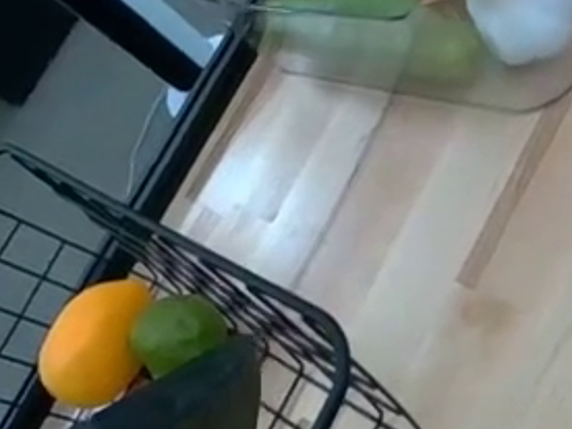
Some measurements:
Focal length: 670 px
For the orange-and-green fruit seen at 88,365 to end up horizontally centred in the image, which way sideways does it need to move?
(A) left (B) right
Answer: B
Can you tell me if the orange-and-green fruit seen at 88,365 is too wide for a gripper that opens to 3 cm?
(A) Yes (B) No
Answer: A
